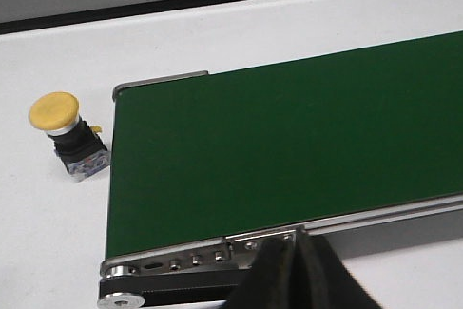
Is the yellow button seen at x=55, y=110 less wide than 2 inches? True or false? true
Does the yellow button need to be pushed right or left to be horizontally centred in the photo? right
